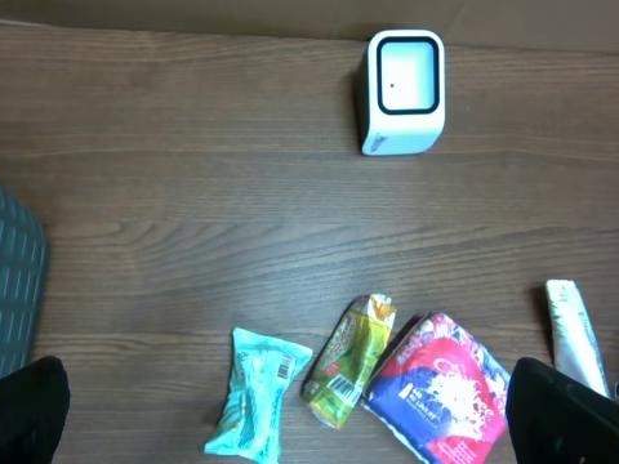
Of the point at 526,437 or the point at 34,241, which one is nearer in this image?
the point at 526,437

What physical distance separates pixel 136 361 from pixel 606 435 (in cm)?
44.7

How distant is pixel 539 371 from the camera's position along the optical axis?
0.087 metres

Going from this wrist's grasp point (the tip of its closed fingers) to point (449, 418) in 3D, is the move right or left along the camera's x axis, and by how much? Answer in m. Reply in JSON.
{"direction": "right", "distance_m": 0.140}

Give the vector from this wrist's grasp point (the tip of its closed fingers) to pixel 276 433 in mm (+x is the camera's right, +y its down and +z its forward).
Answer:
(-26, 167, 318)

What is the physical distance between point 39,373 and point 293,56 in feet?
1.758

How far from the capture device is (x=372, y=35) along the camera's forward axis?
1.839 feet

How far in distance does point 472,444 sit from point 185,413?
28.8cm

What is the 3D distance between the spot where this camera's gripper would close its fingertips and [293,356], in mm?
359

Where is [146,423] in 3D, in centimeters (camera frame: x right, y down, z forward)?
(-17.1, 20.0, 42.4)

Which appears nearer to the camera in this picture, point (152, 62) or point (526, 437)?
point (526, 437)

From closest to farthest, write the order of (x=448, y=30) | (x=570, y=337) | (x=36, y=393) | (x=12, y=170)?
(x=36, y=393)
(x=12, y=170)
(x=570, y=337)
(x=448, y=30)

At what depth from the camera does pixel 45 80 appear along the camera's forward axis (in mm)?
488

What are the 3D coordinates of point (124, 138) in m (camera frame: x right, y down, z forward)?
(-0.222, -0.112, 0.488)

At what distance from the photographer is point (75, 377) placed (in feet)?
1.386

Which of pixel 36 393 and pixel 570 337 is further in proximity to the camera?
pixel 570 337

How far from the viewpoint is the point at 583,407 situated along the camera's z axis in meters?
0.075

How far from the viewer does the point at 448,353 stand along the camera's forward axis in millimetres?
430

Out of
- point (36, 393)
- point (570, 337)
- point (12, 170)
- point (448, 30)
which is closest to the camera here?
point (36, 393)

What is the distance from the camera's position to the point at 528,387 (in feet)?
0.291

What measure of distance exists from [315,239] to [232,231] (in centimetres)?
9.7

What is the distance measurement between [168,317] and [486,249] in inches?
15.23

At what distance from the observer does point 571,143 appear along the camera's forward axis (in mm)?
581

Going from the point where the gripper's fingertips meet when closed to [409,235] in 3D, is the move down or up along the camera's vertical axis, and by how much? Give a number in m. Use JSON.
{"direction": "up", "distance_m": 0.030}

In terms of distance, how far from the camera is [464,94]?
573 mm

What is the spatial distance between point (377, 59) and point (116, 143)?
1.039 feet

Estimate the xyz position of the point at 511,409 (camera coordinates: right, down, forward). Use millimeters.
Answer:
(44, 39, 94)
